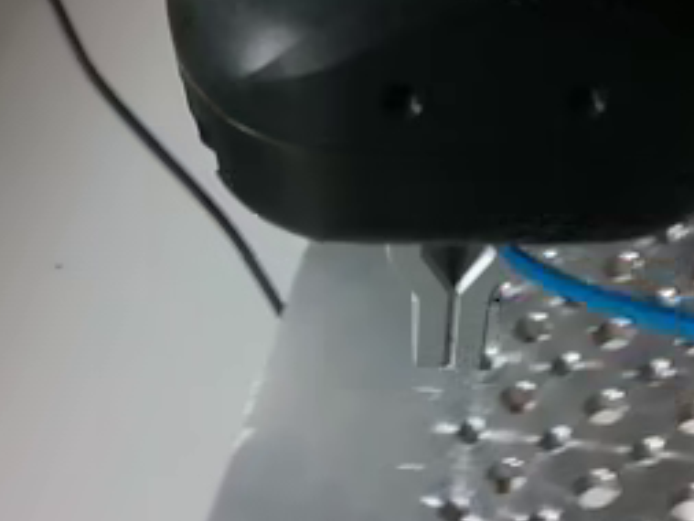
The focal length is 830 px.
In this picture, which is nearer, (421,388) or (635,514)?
(635,514)

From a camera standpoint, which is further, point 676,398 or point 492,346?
point 492,346

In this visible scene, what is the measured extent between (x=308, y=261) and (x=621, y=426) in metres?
0.103

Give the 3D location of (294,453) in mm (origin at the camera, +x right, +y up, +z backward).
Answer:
(-13, -49, -210)

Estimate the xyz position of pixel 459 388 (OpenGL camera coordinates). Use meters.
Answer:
(0.028, -0.032, -0.205)

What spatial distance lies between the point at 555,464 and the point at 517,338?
3.5 cm

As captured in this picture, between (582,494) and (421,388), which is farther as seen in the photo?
(421,388)

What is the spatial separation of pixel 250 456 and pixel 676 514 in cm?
10.4

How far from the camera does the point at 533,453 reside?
189 mm

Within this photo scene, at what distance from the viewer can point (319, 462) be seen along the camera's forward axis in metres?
0.206

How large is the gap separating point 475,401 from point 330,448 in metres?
0.038

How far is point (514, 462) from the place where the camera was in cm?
18.9

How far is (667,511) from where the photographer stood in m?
0.171

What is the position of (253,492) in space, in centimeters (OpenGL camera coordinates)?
(-2.3, -5.8, -20.8)

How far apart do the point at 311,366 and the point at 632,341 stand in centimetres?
8.4

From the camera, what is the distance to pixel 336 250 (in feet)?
0.810

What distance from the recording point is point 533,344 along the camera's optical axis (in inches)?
8.09

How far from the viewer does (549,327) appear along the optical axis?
207mm

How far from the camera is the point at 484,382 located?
204 millimetres

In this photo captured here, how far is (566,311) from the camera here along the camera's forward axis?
20.8cm
